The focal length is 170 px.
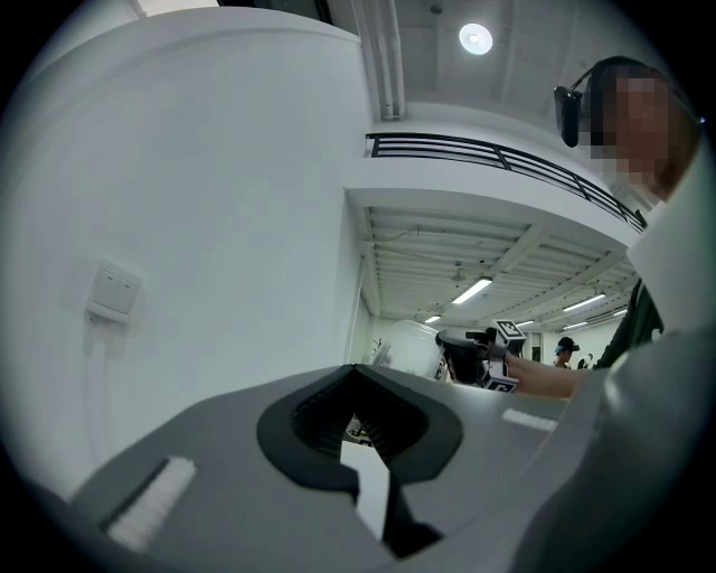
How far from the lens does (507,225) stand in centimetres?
145.3

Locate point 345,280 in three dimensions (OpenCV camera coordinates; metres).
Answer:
(-0.114, -0.049, 1.559)

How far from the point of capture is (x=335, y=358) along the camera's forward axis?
148.6cm

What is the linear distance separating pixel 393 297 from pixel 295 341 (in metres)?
3.829

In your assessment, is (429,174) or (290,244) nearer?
(290,244)

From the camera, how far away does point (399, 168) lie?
119.5 centimetres

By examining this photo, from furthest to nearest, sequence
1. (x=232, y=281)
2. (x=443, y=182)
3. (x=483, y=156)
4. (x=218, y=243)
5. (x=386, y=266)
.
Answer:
(x=386, y=266) > (x=483, y=156) > (x=443, y=182) > (x=232, y=281) > (x=218, y=243)

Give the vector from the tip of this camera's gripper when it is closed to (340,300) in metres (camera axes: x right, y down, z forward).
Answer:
(-0.157, 0.079, 1.379)

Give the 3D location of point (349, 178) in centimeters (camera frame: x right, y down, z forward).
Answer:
(-6.2, -86.5, 122.7)

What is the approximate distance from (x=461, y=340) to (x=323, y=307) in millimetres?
920

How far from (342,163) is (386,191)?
39.8 centimetres

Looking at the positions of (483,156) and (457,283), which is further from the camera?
(457,283)

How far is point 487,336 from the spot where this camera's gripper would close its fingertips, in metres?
0.306

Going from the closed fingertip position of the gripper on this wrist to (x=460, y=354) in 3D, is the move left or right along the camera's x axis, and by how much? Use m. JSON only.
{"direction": "right", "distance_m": 0.194}

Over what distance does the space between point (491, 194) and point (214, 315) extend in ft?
5.650

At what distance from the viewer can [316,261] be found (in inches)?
36.48

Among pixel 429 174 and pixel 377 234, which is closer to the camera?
pixel 429 174

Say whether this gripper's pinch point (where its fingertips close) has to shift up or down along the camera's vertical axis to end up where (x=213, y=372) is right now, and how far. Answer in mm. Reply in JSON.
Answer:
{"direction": "down", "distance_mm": 180}

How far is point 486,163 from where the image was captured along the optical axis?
139.4 cm

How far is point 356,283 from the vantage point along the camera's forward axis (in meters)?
2.109

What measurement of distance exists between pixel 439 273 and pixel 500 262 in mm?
1029

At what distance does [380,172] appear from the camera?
120.5cm

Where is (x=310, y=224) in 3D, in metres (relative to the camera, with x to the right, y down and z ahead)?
(-0.237, -0.310, 0.810)

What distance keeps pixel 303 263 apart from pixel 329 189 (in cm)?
52.8

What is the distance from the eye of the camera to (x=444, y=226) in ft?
5.694

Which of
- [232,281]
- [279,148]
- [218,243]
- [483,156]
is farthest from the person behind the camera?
[483,156]

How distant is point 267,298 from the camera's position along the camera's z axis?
0.566 metres
